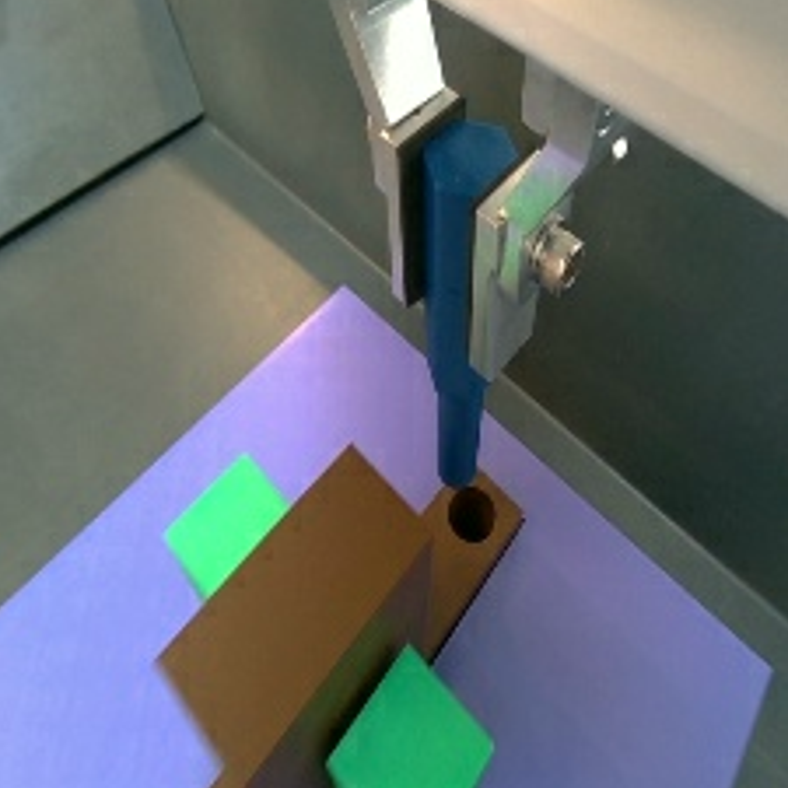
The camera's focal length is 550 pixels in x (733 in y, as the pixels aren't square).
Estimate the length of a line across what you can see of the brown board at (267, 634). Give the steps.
Actual size: about 4.6 cm
Edge pixels: (214, 598), (365, 699)
Apparent size = sqrt((365 - 214)^2 + (699 - 598)^2) = 182 px
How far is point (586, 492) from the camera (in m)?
0.30
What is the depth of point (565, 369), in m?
0.31
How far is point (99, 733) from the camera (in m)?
0.18
